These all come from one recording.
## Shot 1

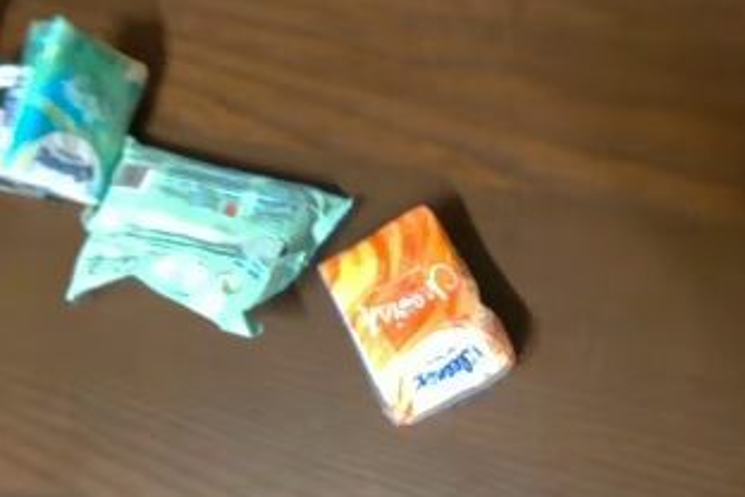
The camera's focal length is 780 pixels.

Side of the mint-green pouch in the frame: left.
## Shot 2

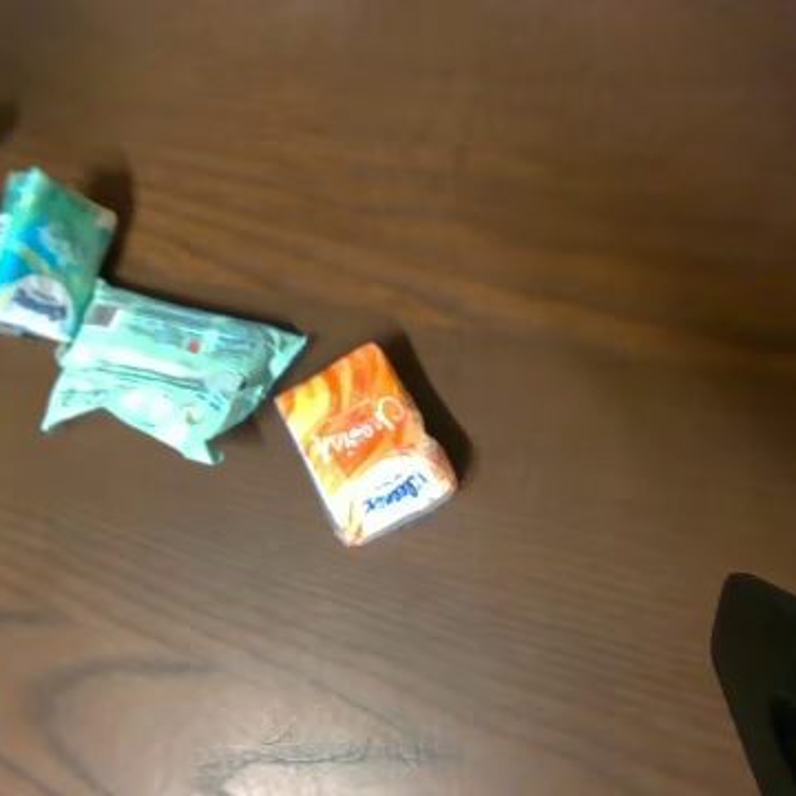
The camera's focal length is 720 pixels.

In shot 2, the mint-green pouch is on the left.
